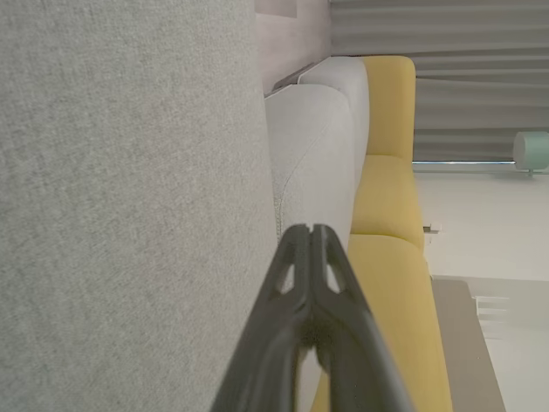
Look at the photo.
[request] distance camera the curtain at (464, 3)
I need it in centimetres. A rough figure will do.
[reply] Measured from the camera, the curtain at (464, 3) is 322 cm away.
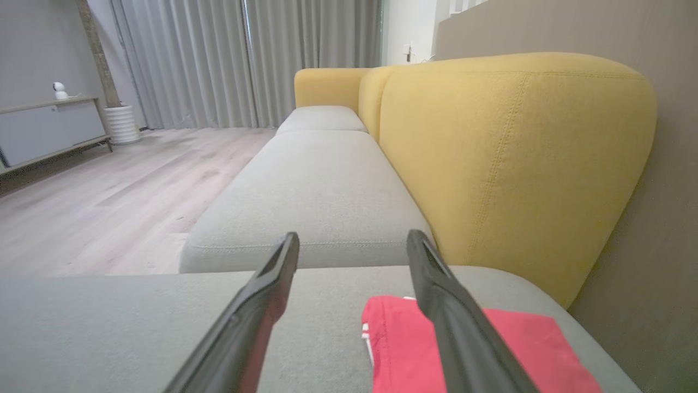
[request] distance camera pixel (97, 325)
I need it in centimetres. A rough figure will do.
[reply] Measured from the camera, pixel (97, 325) is 31 cm away.
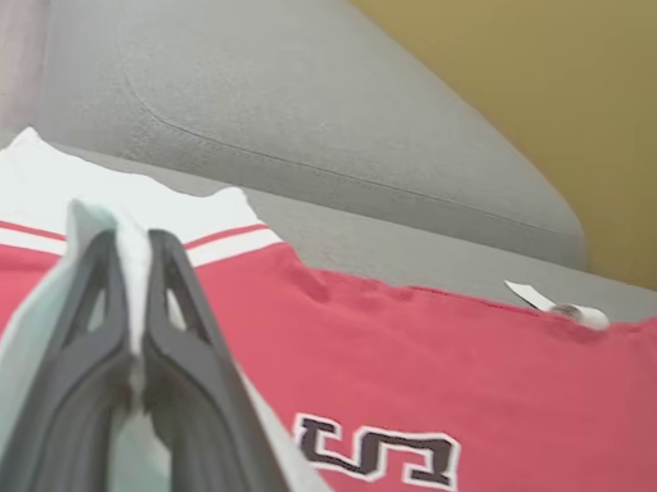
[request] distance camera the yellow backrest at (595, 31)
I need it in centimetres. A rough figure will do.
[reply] Measured from the camera, the yellow backrest at (595, 31) is 89 cm away.
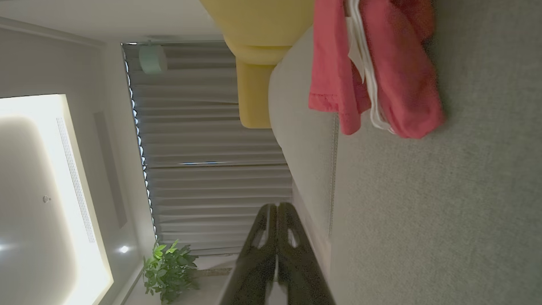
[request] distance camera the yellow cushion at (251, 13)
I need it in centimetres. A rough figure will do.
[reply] Measured from the camera, the yellow cushion at (251, 13) is 83 cm away.
